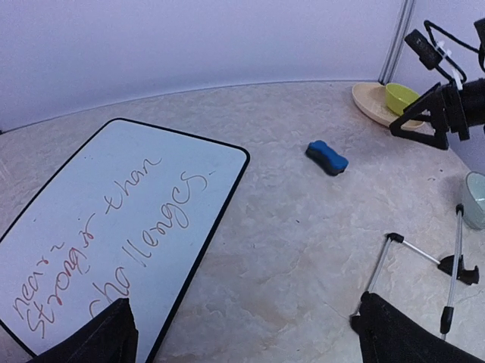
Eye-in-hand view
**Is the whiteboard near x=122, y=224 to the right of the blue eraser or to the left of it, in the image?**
left

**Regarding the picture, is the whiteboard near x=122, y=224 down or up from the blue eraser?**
down

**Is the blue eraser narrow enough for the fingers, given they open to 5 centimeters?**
yes

